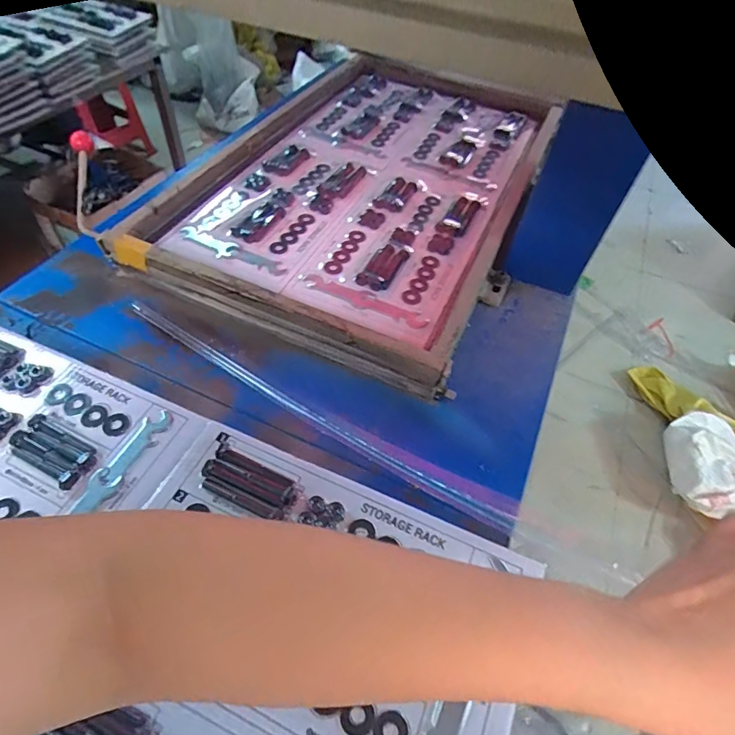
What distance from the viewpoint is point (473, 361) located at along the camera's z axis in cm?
57.4

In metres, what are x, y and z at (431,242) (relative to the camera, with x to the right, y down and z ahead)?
(0.090, -0.174, 0.656)

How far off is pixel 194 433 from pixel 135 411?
0.07 meters

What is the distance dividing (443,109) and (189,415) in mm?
766

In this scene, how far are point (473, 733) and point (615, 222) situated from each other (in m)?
2.55

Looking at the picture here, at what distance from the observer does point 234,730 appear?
323 millimetres

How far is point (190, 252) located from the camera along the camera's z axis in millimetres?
623

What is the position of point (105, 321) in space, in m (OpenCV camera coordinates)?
(-0.331, -0.058, 0.593)

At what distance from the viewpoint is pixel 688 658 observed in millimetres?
188

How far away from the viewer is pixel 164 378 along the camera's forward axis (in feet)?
1.77

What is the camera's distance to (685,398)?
1600 mm

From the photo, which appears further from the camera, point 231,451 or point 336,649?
point 231,451

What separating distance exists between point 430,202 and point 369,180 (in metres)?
0.11

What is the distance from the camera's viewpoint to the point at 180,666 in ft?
0.64

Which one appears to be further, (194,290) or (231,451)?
(194,290)

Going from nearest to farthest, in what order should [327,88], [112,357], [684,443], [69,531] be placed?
[69,531] < [112,357] < [327,88] < [684,443]

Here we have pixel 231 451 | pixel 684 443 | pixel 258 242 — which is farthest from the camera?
pixel 684 443

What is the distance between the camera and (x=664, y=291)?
7.130 feet

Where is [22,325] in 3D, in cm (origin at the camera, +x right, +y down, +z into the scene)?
(-42.0, -5.1, 57.3)

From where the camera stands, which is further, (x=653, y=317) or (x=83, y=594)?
(x=653, y=317)

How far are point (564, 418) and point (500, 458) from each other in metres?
1.31

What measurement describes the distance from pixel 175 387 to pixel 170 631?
14.93 inches

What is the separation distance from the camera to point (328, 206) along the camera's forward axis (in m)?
0.70
